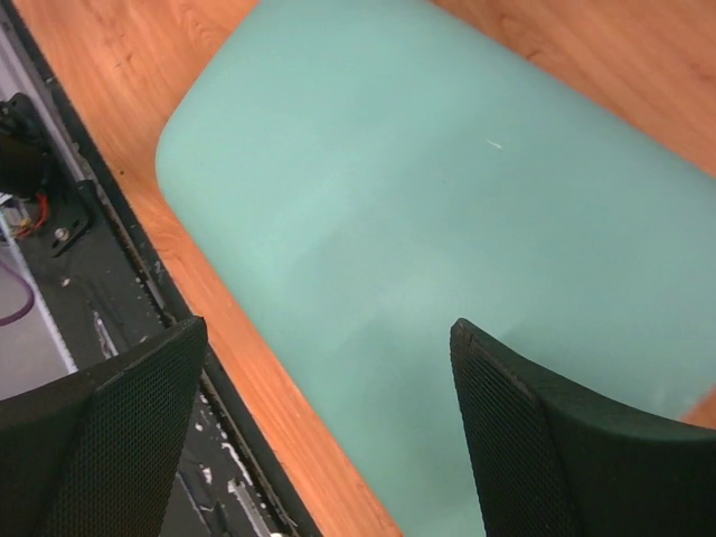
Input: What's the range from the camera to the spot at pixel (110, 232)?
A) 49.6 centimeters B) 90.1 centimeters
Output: A)
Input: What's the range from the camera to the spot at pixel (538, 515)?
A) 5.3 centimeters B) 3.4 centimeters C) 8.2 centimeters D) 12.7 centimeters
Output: C)
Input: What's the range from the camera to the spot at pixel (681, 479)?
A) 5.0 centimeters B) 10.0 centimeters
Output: A)
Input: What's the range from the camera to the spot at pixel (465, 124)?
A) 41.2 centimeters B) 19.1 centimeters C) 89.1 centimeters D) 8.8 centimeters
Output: B)
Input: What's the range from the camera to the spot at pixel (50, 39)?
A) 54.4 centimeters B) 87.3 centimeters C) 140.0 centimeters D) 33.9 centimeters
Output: A)
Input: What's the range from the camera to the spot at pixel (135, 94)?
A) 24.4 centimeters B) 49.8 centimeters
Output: B)
